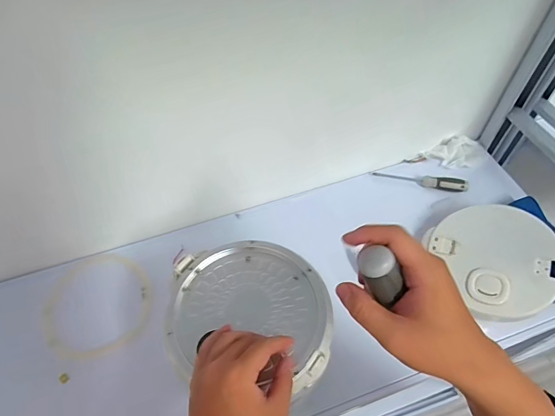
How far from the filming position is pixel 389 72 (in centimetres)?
76.2

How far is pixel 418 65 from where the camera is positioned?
74.2 centimetres

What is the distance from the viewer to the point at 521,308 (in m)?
0.612

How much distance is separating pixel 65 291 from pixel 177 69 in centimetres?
47.7

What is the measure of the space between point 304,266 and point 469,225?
35.9 centimetres

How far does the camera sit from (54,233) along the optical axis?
0.701 m

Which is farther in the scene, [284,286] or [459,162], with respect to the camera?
[459,162]

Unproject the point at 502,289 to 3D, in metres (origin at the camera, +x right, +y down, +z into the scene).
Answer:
(0.366, 0.132, 0.612)

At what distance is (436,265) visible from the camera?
29.1 centimetres

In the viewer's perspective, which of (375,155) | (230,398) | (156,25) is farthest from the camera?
(375,155)

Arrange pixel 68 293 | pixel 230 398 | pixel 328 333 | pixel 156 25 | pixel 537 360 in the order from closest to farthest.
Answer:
1. pixel 230 398
2. pixel 328 333
3. pixel 68 293
4. pixel 156 25
5. pixel 537 360

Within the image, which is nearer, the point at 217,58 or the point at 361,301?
the point at 361,301

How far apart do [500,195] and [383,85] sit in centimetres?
33.1

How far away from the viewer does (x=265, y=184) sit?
0.841 m

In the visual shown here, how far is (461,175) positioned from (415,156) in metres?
0.104

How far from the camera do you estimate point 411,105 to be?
2.568 ft

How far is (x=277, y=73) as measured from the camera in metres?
0.812

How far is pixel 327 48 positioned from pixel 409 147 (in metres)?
0.273

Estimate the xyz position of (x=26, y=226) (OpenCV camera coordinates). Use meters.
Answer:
(-0.442, 0.033, 0.670)

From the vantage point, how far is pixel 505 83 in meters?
0.757

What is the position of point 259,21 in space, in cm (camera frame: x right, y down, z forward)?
(-3.7, -37.4, 77.6)

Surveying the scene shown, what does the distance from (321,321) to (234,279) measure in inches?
4.75

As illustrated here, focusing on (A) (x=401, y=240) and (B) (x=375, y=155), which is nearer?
(A) (x=401, y=240)
